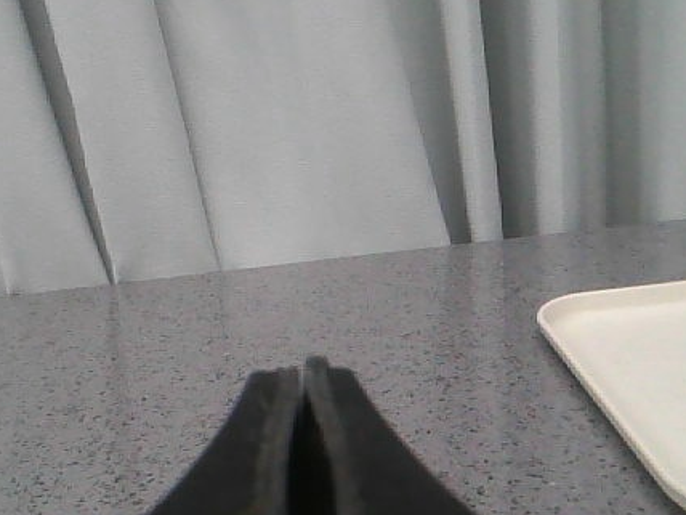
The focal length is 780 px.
the surface at column 71, row 451 z-depth: 0.375 metres
line length the surface at column 553, row 214 to the surface at column 71, row 451: 0.440 metres
depth at the surface at column 553, row 214: 0.664 metres
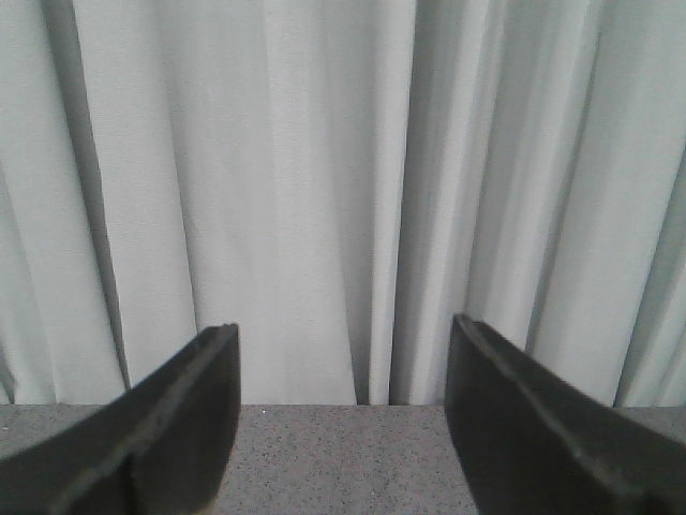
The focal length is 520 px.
the surface at column 622, row 45 z-depth: 0.591 metres
line length the surface at column 360, row 141 to the surface at column 285, row 141: 0.093 metres
depth at the surface at column 195, row 491: 0.087 metres
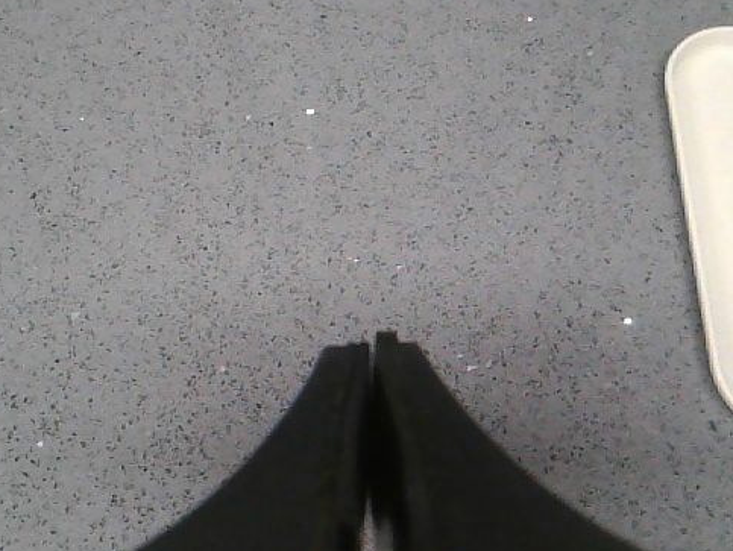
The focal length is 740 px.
the surface at column 715, row 103 z-depth: 0.401 metres
line length the surface at column 305, row 18 to the surface at column 654, row 87: 0.207 metres
depth at the surface at column 456, row 500: 0.075 metres
